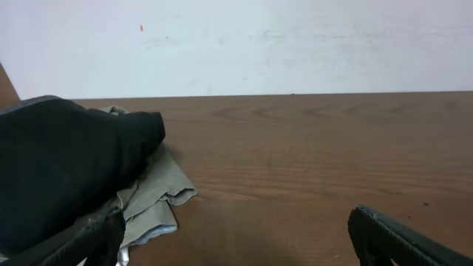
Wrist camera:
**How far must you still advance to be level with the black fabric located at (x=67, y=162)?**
110 mm

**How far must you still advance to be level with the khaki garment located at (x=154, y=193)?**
160 mm

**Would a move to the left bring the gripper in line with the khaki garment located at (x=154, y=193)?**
yep

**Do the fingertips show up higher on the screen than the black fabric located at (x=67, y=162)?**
nope

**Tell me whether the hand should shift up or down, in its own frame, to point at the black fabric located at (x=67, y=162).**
down

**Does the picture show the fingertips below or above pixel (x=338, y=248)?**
above

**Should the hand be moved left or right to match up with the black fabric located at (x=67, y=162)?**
left

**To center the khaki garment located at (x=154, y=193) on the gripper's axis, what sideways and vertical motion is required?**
102 mm left and 123 mm down

